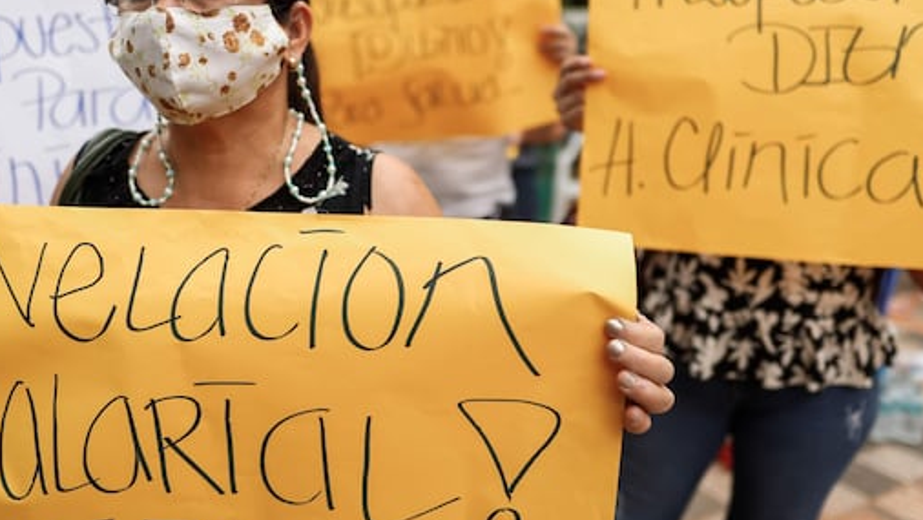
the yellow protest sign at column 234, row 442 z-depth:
64.3cm
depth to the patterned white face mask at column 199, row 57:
71.2cm
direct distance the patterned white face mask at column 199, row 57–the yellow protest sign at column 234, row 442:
30.5cm
